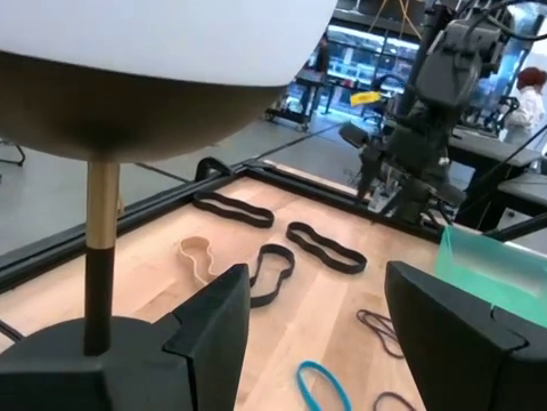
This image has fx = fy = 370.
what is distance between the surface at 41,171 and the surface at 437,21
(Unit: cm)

262.2

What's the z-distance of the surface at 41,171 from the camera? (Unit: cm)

261.8

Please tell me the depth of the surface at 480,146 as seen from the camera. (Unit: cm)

120.2

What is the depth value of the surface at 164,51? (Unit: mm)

106

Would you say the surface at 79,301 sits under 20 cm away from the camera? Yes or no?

no

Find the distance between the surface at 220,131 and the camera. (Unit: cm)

14.9

